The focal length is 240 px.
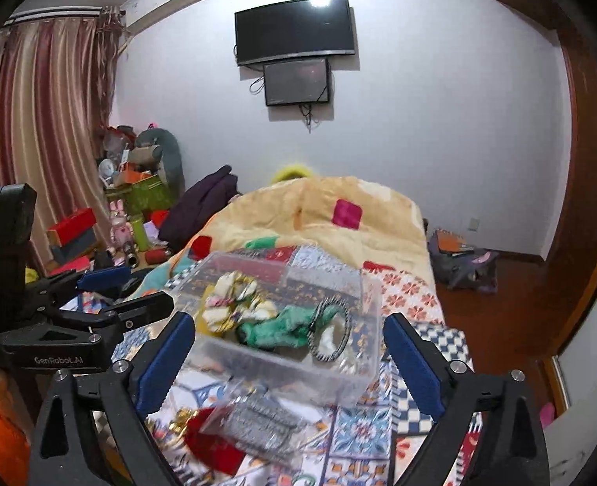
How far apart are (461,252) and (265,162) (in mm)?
1346

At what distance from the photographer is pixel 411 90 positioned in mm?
1120

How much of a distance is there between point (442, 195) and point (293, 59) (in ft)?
4.140

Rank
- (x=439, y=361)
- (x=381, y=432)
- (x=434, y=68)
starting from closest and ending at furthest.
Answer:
(x=439, y=361), (x=381, y=432), (x=434, y=68)

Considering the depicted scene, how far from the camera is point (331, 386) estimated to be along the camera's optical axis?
0.668ft

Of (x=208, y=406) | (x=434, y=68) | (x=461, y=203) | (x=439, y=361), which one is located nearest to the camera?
(x=439, y=361)

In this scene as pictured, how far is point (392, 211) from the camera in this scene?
0.727 meters

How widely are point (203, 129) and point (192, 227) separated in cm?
107.7

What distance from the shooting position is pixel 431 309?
1.387 ft

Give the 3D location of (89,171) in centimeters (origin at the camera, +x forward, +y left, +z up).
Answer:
(127.5, 158.7, 56.9)

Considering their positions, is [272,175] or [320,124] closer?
[320,124]

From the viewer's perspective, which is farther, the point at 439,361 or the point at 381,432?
the point at 381,432

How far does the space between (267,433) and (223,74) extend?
70.97 inches

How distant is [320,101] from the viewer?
1.228 m

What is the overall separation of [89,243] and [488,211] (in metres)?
2.461

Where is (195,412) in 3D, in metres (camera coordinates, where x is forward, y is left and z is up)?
(0.195, 0.108, -0.180)

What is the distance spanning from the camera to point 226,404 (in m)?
0.198

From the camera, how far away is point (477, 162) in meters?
1.193

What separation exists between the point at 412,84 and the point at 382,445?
1589 mm

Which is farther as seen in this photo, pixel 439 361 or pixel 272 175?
pixel 272 175

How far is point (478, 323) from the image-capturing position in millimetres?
955

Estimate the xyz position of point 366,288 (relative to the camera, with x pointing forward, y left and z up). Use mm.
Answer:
(327, -95, -64)

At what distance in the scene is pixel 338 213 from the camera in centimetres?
72.1
